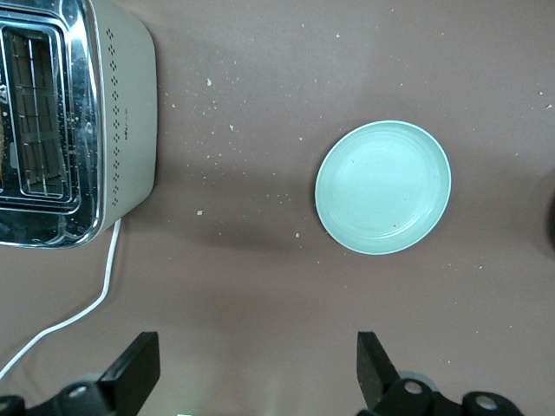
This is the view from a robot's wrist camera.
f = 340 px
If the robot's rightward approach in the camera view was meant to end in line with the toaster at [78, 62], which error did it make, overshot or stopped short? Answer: overshot
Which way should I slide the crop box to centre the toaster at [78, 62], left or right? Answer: left
